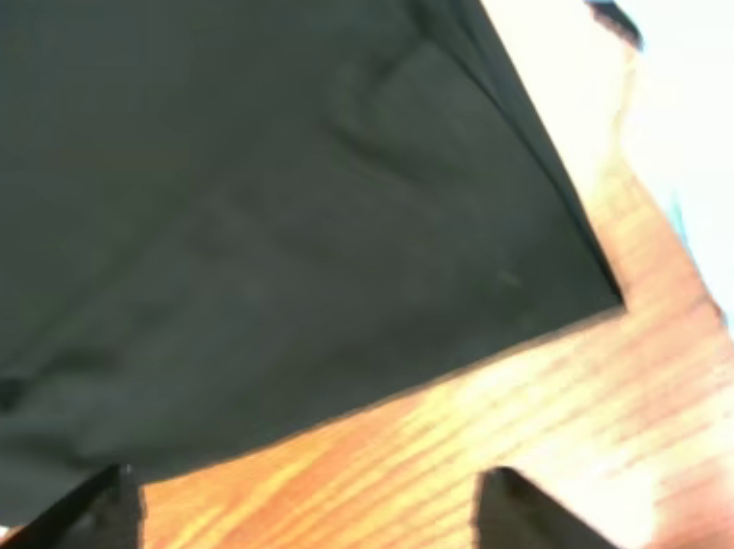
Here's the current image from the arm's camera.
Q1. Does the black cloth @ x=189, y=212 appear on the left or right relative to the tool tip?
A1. left

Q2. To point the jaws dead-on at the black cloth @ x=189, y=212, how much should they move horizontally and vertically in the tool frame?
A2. left: 64 millimetres, then down: 41 millimetres

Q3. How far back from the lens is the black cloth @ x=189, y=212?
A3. 335 millimetres

